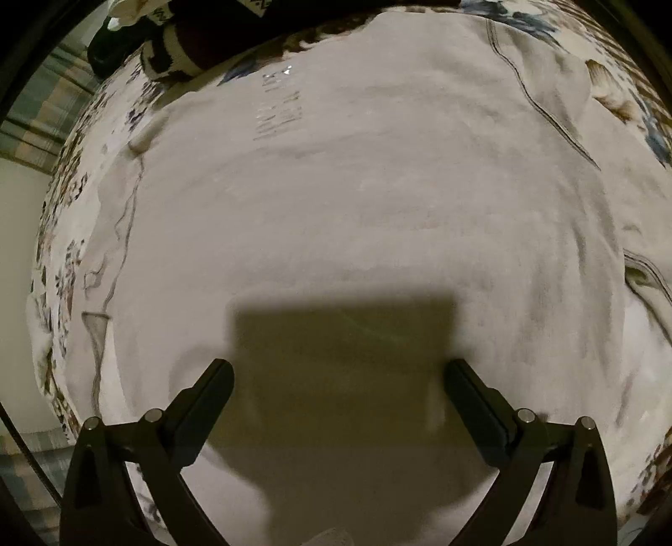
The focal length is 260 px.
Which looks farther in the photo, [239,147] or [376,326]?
[239,147]

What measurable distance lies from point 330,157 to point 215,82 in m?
0.22

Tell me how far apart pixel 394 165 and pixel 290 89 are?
0.12m

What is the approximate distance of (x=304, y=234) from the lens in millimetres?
132

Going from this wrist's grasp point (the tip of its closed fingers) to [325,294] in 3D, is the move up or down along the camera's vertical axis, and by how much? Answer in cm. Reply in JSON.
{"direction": "up", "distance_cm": 2.9}

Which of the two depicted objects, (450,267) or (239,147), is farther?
(239,147)

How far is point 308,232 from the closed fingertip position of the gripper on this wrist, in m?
0.06

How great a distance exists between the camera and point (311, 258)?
0.423 ft

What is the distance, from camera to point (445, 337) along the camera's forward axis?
0.11 m

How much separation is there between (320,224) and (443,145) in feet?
0.28

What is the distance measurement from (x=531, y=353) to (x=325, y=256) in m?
0.12

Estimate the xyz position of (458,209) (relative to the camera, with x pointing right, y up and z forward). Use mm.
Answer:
(62, 38, 117)

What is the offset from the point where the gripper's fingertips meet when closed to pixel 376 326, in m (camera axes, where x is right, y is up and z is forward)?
(0.018, 0.014, -0.013)

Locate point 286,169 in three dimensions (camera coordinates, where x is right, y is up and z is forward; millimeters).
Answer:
(-33, 71, 146)

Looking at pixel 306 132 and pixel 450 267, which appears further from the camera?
pixel 306 132

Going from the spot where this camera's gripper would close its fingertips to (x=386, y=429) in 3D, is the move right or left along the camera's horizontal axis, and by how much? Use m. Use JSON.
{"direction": "right", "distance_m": 0.024}

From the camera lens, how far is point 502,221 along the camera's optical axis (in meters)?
0.11

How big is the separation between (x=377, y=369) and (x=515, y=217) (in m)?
0.11

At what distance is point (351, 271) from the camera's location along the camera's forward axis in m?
0.12

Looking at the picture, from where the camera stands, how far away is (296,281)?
0.13 metres

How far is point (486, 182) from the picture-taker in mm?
115

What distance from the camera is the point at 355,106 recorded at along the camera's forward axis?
142 millimetres

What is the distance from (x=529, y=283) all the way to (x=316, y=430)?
0.14 meters

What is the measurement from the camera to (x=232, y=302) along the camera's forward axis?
0.14 meters

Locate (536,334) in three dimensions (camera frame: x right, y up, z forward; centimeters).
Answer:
(10.3, -2.7, 10.0)
